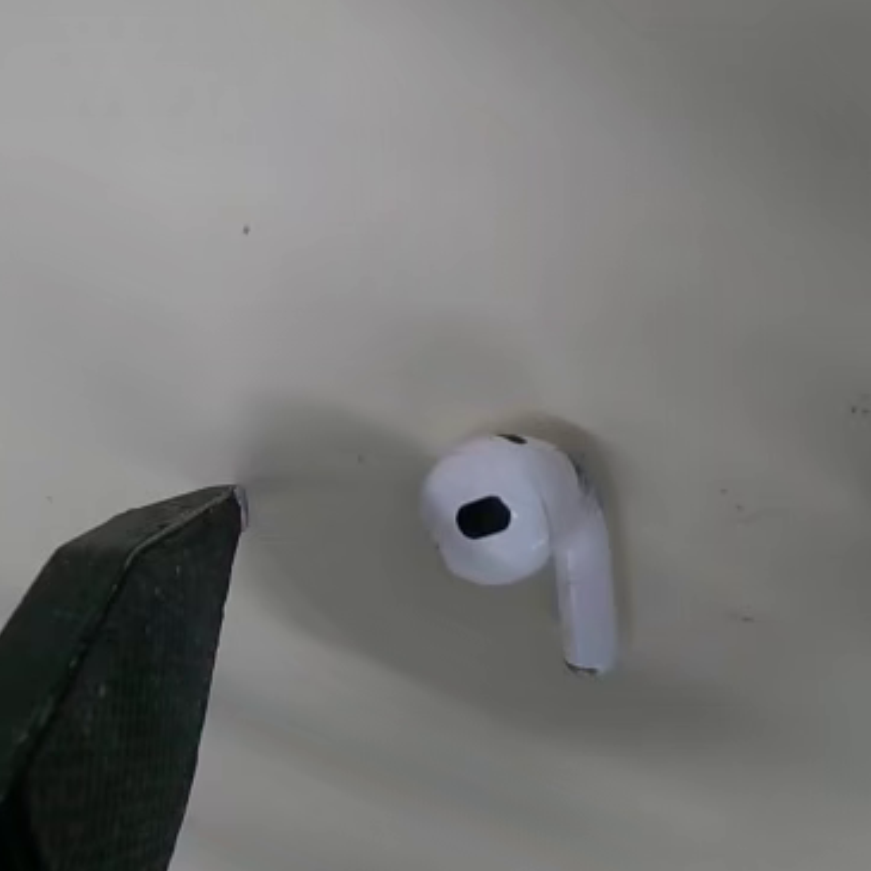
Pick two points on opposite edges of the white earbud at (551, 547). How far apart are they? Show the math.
Actual size: about 2.5 cm
Edge pixels: (441, 458), (614, 597)
Size in the image = sqrt((614 - 441)^2 + (597 - 458)^2) = 222 px
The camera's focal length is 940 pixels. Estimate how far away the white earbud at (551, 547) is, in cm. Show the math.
Depth = focal length * actual size / size in the image = 940 * 2.5 / 222 = 10.6 cm
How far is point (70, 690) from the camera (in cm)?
6.4
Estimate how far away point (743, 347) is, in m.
0.095
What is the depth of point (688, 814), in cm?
11.4
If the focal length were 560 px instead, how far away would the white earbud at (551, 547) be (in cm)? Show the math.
Depth = focal length * actual size / size in the image = 560 * 2.5 / 222 = 6.3 cm
